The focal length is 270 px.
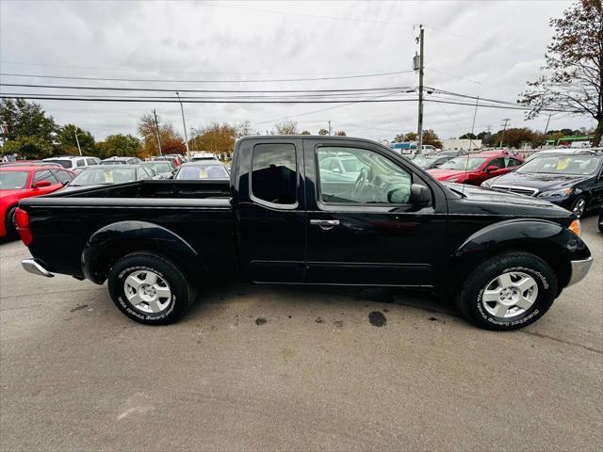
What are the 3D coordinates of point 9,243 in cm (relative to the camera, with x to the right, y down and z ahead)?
(-636, 38, 596)

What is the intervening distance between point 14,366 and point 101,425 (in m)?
1.27

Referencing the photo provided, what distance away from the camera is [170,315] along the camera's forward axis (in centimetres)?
282

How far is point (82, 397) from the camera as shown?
2.05m

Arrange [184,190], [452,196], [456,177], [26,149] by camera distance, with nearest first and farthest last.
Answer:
1. [452,196]
2. [184,190]
3. [456,177]
4. [26,149]

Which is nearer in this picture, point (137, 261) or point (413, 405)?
point (413, 405)

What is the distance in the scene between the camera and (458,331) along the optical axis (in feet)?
8.88

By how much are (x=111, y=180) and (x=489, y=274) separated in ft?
28.6

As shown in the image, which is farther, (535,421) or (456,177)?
(456,177)

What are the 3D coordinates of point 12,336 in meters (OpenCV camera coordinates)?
(-2.95, 1.13, 2.79)

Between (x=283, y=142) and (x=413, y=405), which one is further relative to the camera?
(x=283, y=142)

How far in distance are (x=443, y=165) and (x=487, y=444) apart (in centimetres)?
1085

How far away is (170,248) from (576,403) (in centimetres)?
347

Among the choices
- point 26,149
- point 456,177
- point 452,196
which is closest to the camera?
point 452,196

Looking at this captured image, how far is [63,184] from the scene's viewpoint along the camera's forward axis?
307 inches

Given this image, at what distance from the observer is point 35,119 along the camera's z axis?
53.9 metres

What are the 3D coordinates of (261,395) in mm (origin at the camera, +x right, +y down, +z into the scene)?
(-300, 1275, 2051)

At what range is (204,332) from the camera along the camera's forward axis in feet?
9.05

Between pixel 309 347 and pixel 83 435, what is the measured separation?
5.54 ft

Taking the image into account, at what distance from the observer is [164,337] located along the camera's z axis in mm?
2697

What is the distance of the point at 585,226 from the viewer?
625cm

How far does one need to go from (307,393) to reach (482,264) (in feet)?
6.42

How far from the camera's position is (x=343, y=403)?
1976 mm
